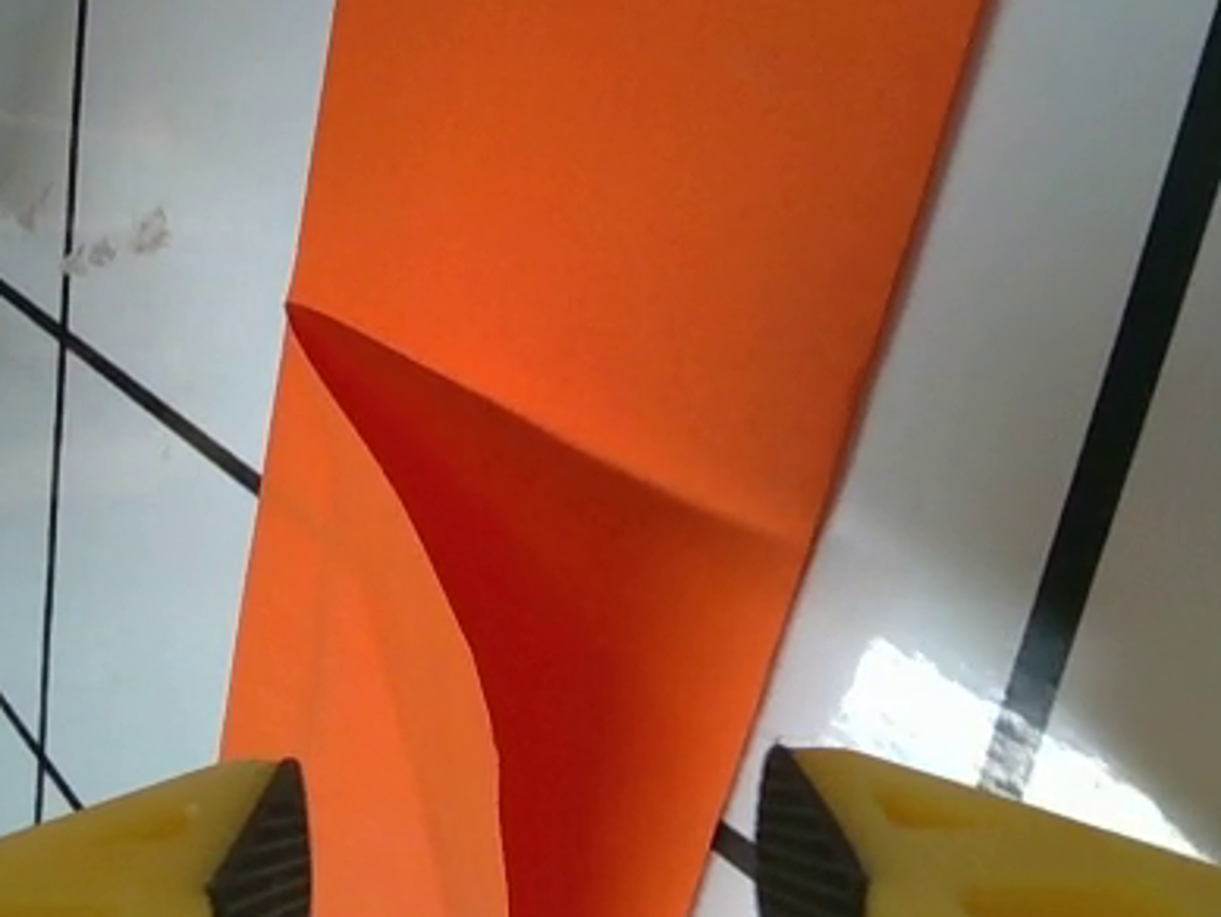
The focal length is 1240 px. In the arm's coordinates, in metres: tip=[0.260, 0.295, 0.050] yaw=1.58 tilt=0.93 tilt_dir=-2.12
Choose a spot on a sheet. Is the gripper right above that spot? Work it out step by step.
Sheet: pixel (698, 130)
Where the gripper would land: (833, 710)
Gap right in the picture ≈ -0.013 m
Gap up in the picture ≈ 0.056 m
Picture right, in the arm's axes = (cos(yaw), sin(yaw)) = (cos(1.58), sin(1.58)) = (-0.009, 1.000)
Picture up, in the arm's axes = (-sin(yaw), cos(yaw)) = (-1.000, -0.009)
Move = gap right * picture right + gap up * picture up = -0.013 * (-0.009, 1.000) + 0.056 * (-1.000, -0.009) = (-0.056, -0.014) m
Goal = tip + move = (0.260, 0.295) + (-0.056, -0.014) = (0.204, 0.281) m
Length of the move = sqrt((-0.056)^2 + (-0.014)^2) = 0.058 m
Lined up (within 0.02 m)? 0.058 >= 0.02, so no
